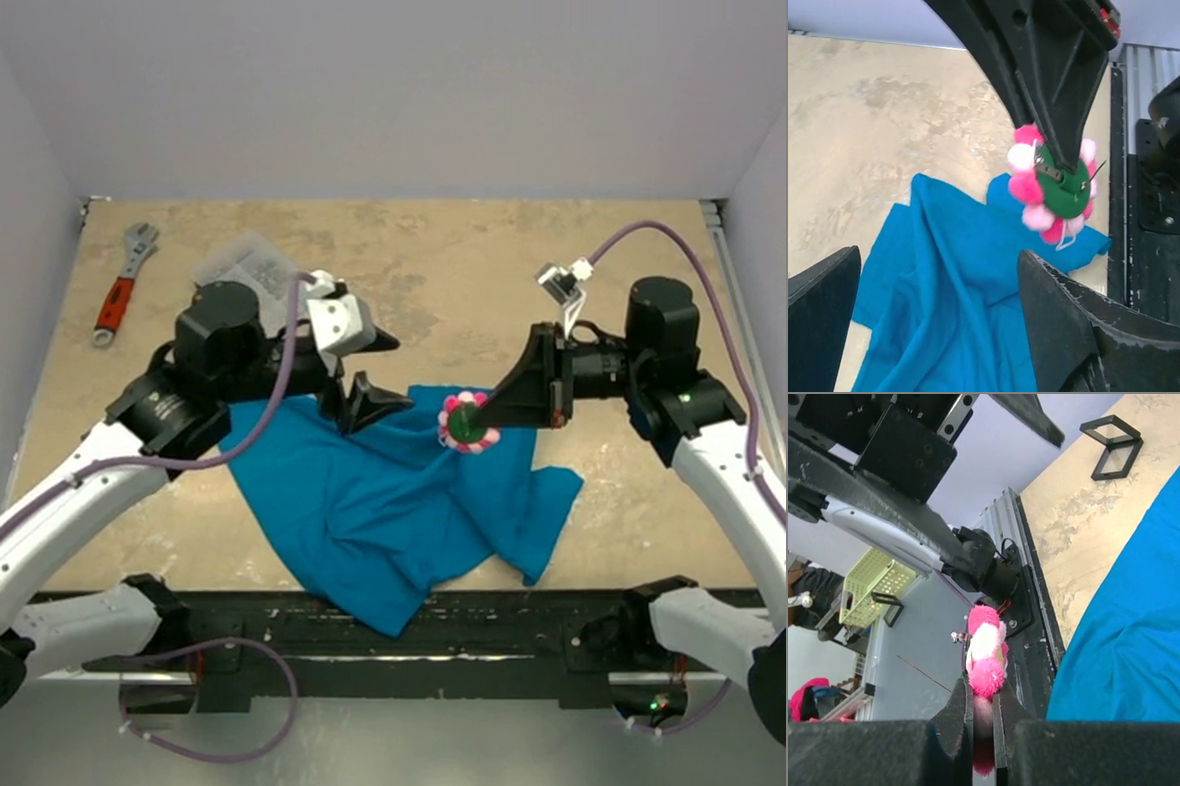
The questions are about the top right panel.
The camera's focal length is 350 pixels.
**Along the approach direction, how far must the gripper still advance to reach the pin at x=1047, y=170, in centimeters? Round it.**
5 centimeters

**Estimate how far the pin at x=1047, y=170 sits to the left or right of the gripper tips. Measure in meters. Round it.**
Right 0.05 meters

